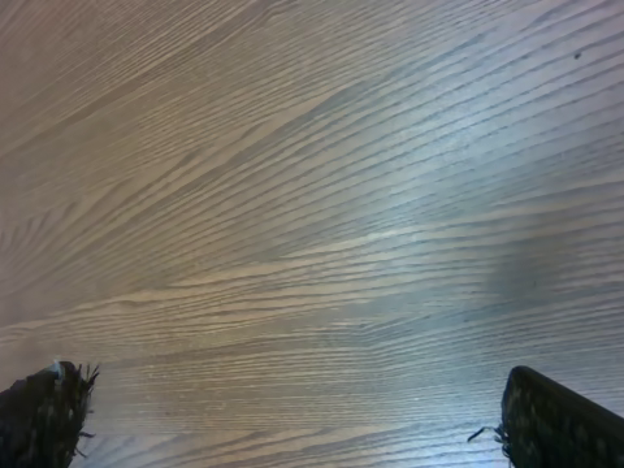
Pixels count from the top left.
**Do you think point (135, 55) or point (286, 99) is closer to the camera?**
Point (286, 99).

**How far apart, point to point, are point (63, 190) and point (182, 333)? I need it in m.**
0.225 metres.

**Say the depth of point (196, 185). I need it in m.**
0.410 metres.

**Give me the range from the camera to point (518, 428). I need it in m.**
0.090 metres.

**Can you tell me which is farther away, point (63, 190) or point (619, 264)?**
Point (63, 190).

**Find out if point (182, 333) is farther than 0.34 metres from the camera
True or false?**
True.

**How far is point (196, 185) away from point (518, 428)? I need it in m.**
0.367 metres.

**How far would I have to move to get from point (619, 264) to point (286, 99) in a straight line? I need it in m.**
0.277 metres.

